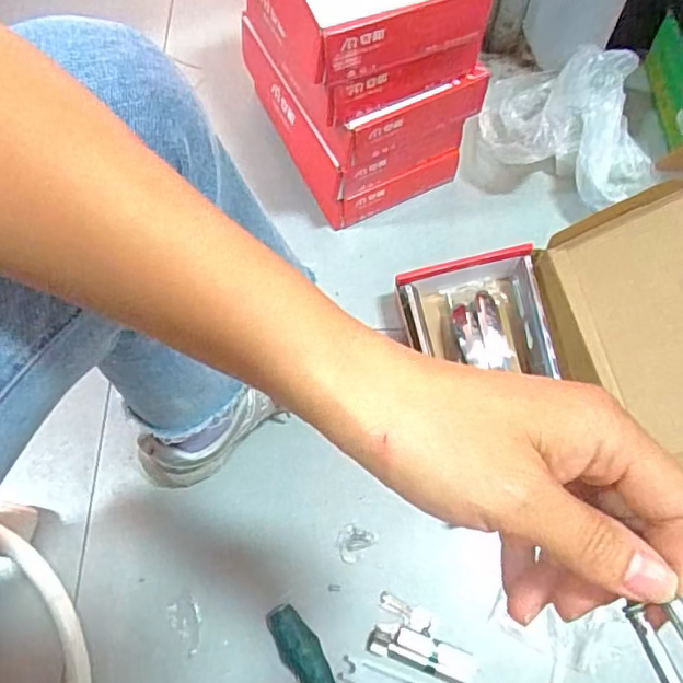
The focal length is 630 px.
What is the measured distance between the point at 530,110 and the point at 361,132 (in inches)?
10.80

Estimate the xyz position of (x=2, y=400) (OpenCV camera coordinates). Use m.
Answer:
(-0.156, 0.027, 0.289)

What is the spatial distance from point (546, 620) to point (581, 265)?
34.5 cm

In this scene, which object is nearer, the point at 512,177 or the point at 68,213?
the point at 68,213

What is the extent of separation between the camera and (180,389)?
1.447 ft

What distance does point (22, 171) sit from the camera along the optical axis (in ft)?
0.62

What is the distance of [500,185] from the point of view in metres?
0.75

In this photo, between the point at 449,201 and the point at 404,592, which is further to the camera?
the point at 449,201

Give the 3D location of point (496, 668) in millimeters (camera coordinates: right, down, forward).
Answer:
(137, 289, 555)

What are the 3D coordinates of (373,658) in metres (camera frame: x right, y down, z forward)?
(0.029, 0.283, 0.561)

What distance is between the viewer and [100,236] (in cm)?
19.2

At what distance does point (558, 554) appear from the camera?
0.18 meters

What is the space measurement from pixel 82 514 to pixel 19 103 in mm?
519

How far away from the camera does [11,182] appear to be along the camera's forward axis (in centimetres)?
19.0

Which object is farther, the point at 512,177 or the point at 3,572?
the point at 512,177

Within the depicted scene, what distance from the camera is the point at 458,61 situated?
574 millimetres

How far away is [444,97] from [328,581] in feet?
1.55

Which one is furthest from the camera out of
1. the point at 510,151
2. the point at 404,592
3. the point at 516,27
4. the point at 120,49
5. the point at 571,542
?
the point at 516,27

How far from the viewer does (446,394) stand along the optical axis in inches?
7.14

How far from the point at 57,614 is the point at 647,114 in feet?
2.67

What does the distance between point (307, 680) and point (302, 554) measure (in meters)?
0.11

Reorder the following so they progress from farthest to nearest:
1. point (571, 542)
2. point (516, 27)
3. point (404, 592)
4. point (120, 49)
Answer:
1. point (516, 27)
2. point (404, 592)
3. point (120, 49)
4. point (571, 542)

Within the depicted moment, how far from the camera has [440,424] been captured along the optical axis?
17.7cm
